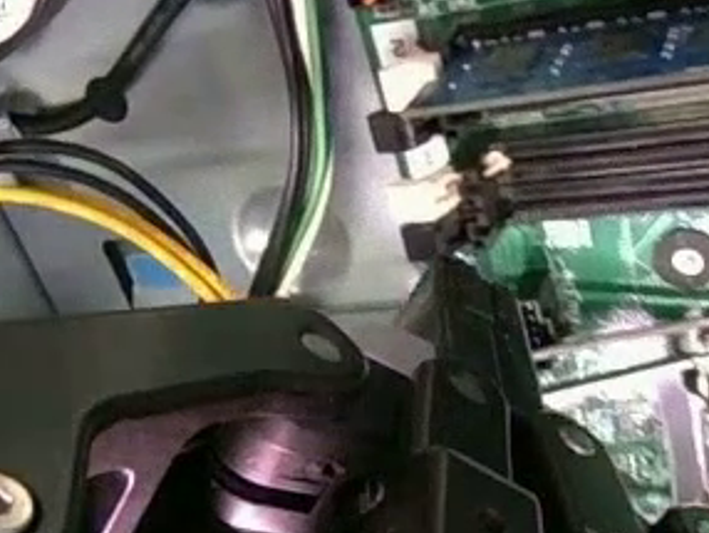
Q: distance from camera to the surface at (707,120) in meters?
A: 0.156
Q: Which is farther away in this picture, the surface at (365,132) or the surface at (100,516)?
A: surface at (365,132)
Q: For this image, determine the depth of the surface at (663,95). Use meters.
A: 0.158
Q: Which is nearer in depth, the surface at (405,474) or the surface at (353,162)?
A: surface at (405,474)
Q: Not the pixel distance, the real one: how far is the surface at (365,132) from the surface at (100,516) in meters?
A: 0.113
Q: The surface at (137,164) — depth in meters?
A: 0.220
